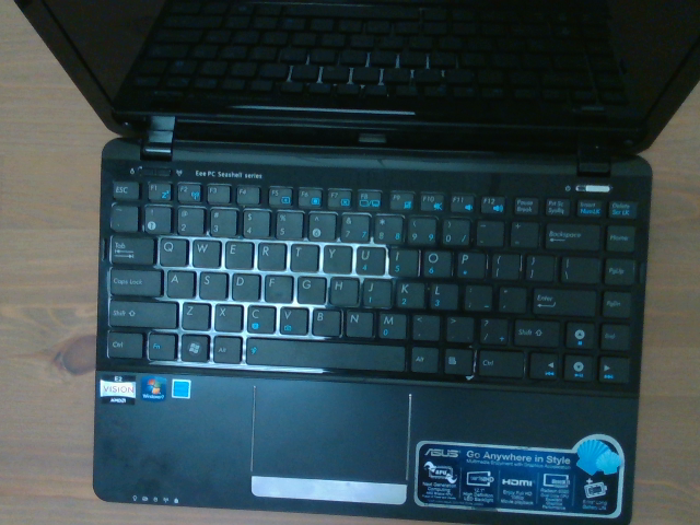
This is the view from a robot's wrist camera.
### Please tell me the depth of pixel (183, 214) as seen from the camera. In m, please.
0.334 metres.

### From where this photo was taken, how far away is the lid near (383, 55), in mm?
Looks like 335 millimetres.

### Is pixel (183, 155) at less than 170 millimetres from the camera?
No.

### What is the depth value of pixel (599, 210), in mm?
Close to 327 millimetres.

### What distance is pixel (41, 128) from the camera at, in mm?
It's roughly 370 millimetres from the lens.

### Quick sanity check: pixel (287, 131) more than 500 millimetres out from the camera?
No.

